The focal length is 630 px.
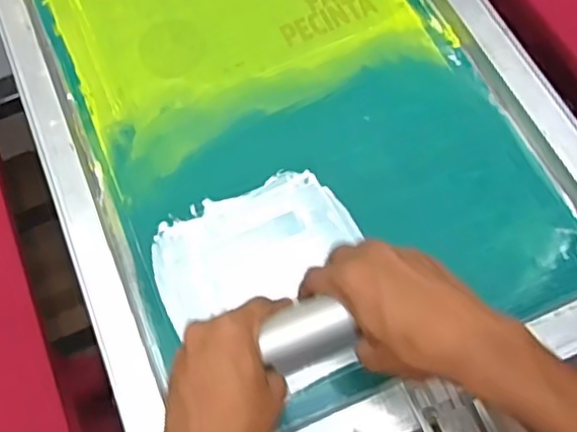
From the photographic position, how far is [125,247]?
1.929ft

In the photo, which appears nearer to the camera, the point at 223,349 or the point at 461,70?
the point at 223,349

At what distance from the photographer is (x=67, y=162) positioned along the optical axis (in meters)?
0.584

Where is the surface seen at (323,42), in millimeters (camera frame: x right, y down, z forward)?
(36, -181, 651)

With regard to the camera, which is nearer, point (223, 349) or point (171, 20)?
point (223, 349)

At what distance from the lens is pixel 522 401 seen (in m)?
0.375

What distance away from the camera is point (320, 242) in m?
0.591

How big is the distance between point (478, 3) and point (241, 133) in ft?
0.892

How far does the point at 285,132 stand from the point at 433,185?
0.484ft

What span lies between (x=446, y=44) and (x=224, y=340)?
408 millimetres

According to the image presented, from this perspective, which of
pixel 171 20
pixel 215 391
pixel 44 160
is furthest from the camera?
pixel 171 20

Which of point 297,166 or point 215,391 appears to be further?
point 297,166

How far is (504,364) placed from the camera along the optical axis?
38.0cm

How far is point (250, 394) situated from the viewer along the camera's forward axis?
15.49 inches

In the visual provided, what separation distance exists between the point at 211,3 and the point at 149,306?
1.072 ft

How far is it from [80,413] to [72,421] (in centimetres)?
5.1

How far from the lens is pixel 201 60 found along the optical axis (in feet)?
2.111

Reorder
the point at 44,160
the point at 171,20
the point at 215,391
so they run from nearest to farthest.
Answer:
the point at 215,391
the point at 44,160
the point at 171,20

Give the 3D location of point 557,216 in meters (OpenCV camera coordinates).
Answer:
(0.238, -0.003, 0.604)

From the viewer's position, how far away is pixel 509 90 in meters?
0.615

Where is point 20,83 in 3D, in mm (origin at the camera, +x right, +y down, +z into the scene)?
(-272, -134, 608)

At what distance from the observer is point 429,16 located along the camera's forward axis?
2.173ft

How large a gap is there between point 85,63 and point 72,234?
196 millimetres
